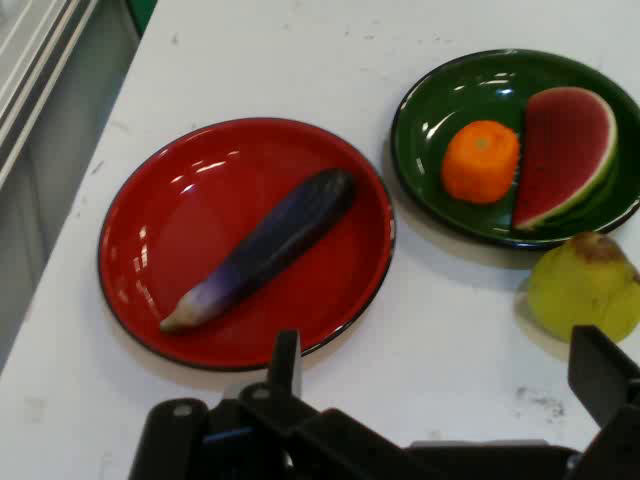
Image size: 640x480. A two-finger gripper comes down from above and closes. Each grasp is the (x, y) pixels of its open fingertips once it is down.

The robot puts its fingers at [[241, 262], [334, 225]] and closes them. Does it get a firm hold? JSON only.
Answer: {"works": false, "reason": "too_narrow"}

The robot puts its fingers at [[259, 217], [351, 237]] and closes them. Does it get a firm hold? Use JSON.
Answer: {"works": true}

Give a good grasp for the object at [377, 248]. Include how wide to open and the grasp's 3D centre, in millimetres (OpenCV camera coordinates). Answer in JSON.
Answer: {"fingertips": [[238, 237], [327, 261]], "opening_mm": 81, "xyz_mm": [-33, 8, 512]}

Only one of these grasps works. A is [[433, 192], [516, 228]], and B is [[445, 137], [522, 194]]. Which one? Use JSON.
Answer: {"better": "B", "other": "misses"}

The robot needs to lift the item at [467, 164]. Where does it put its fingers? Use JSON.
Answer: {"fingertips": [[431, 159], [526, 176]]}

